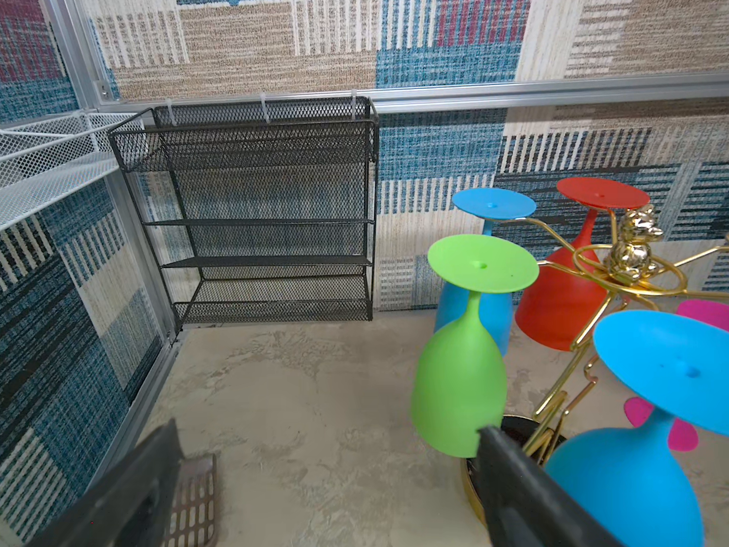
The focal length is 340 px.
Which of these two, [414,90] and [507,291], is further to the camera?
[414,90]

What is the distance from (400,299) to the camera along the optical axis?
0.722 metres

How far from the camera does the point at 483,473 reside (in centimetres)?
9.7

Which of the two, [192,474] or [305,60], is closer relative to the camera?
[192,474]

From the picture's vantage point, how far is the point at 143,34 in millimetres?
431

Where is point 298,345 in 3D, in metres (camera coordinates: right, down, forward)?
(-0.127, 0.123, 0.620)

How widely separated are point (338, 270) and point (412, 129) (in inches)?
10.56

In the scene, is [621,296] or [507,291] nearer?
[507,291]

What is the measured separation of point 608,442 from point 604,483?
0.85 inches

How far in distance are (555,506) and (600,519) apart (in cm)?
19.3

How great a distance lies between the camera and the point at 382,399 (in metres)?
0.532

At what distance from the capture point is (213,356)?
23.31 inches

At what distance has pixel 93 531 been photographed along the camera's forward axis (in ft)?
0.196

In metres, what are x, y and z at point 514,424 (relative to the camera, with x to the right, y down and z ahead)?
(0.195, 0.186, 0.486)

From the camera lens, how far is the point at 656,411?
8.04 inches

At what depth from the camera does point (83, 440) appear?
1.464 feet

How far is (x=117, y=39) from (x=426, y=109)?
45.6 cm
